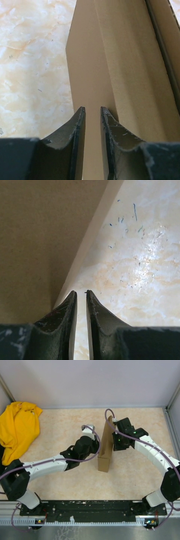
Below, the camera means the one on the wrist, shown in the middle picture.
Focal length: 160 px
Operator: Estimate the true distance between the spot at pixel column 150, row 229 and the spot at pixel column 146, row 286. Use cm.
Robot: 9.2 cm
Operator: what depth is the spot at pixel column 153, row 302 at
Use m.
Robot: 0.281 m
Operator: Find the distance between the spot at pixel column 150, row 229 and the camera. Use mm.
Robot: 242 mm
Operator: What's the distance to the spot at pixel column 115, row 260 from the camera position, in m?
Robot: 0.266 m
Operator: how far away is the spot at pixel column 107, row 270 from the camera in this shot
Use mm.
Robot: 275 mm
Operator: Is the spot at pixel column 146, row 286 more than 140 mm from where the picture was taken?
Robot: Yes
